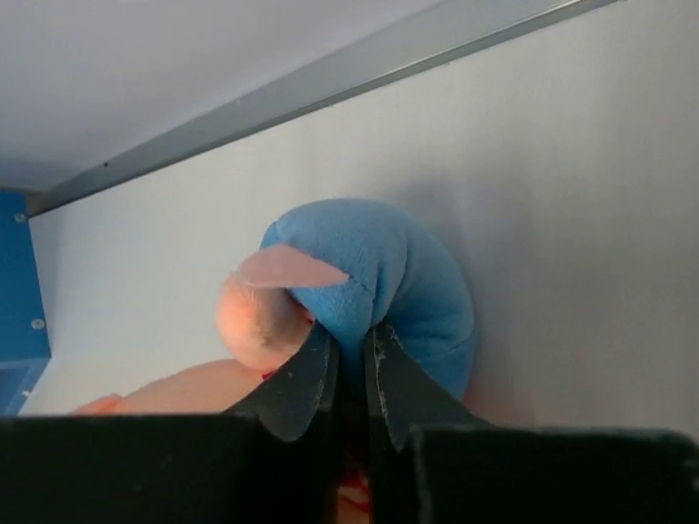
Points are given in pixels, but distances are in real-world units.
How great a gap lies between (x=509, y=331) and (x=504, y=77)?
0.272ft

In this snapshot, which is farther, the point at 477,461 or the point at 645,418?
the point at 645,418

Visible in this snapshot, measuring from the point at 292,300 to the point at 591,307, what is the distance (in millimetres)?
84

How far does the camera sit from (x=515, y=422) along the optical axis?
0.15 metres

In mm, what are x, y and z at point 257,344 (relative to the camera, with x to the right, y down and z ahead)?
(-25, 22, 135)

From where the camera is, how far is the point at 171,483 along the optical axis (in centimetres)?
3.2

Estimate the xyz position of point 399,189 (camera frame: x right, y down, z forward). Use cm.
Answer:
(1.9, -2.8, 18.7)

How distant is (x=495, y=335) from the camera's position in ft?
0.52

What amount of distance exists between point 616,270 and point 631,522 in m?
0.12

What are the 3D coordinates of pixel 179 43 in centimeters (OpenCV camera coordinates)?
(-7.6, -9.8, 22.0)

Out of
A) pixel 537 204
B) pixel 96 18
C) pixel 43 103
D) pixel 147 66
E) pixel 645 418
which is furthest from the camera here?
pixel 43 103

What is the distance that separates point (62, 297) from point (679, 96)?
471mm

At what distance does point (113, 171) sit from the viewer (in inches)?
15.38

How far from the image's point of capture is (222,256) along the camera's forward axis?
26.9cm

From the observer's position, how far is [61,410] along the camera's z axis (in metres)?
0.43

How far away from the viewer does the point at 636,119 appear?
0.13 m

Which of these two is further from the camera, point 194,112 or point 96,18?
point 194,112

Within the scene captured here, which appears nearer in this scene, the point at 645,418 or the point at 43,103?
the point at 645,418

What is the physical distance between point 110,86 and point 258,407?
0.25m

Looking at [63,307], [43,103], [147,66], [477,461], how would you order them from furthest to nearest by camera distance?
[63,307] → [43,103] → [147,66] → [477,461]

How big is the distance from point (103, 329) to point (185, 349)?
0.12 meters

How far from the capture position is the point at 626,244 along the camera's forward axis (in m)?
0.13

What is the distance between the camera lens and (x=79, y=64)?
0.24 m
